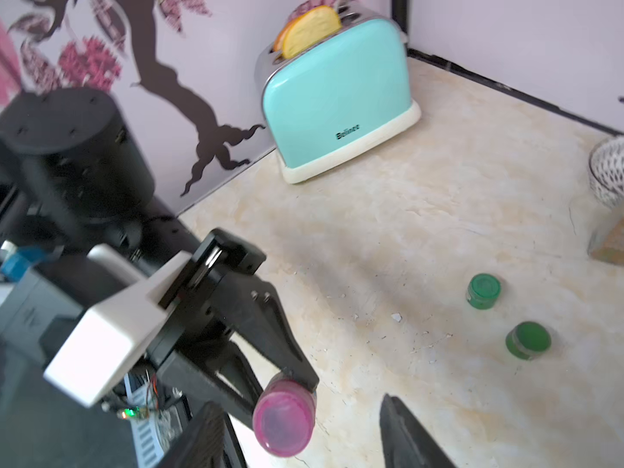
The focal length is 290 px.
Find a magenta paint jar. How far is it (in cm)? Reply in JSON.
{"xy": [285, 407], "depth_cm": 15.4}
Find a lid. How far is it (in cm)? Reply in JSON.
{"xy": [484, 285], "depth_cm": 35.8}
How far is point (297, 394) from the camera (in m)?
0.157
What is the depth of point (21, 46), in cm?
42.1
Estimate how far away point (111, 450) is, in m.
0.413
